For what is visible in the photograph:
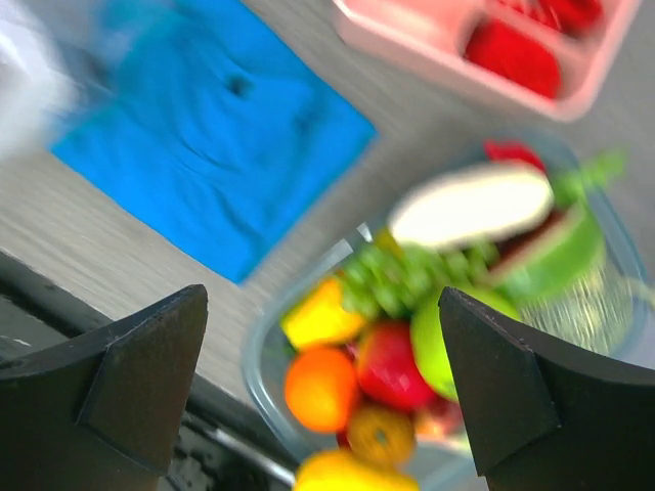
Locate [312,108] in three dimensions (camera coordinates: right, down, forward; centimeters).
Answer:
(-1.5, -12.2, 35.8)

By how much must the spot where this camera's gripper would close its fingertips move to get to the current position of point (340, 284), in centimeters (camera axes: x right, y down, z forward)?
(1.3, 1.8, 21.2)

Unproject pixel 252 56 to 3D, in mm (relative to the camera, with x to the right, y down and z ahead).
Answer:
(-72, -177, 375)

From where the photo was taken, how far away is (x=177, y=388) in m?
0.12

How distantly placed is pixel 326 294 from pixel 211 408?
20.8cm

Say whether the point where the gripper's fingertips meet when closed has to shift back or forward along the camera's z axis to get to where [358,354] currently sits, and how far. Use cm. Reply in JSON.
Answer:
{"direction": "forward", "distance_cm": 20.4}

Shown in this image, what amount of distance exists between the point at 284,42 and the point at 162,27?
0.11m

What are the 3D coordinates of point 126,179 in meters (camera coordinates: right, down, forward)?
(-0.194, -0.063, 0.381)

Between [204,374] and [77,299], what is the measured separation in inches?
6.09

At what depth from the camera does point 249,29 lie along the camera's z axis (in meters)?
0.37

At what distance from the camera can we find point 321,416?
349 mm

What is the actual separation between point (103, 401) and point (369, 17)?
406 mm

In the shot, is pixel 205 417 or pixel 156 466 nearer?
pixel 156 466

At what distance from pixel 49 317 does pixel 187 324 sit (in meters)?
0.39

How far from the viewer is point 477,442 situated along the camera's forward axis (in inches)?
4.36

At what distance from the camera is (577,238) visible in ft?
0.98

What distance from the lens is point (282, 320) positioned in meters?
0.38

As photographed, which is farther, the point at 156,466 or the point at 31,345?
the point at 31,345

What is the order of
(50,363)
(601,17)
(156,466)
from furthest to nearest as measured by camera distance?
(601,17)
(156,466)
(50,363)

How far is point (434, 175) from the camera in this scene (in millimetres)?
418

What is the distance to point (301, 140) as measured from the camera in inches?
14.50

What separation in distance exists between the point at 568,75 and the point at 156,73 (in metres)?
0.37

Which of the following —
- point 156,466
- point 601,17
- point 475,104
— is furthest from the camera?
point 475,104

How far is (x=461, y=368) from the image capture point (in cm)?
12.4

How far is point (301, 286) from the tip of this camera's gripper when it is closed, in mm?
202

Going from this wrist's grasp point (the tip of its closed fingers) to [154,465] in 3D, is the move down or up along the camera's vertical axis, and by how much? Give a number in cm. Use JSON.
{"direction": "down", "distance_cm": 4.0}
